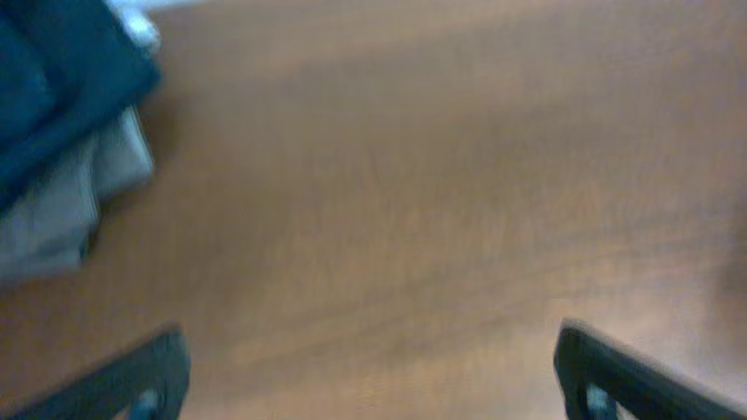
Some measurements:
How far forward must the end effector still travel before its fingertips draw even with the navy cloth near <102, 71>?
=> 23.5 centimeters.
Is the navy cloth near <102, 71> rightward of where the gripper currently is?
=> No.
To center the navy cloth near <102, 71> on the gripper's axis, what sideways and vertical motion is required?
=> Left 20.9 centimeters, up 4.2 centimeters.
